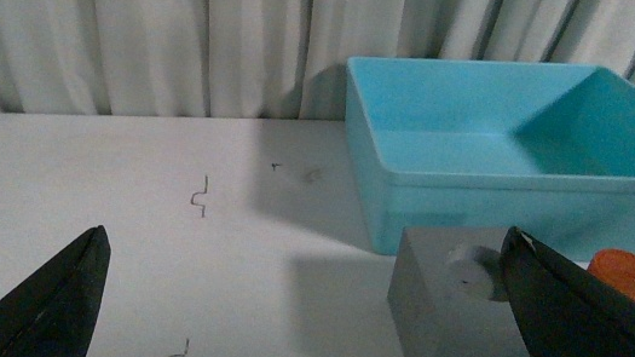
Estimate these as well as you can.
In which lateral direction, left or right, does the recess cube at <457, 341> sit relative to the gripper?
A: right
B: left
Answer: A
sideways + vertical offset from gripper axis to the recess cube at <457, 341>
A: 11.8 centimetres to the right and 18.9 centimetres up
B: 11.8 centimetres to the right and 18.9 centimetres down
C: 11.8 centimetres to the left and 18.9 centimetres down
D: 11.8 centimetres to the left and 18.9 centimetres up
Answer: B
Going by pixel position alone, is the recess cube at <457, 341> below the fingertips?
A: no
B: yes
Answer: B
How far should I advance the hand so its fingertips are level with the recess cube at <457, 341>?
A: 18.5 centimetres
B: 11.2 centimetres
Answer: B
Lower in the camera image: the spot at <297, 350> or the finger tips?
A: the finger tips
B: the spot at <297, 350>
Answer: B
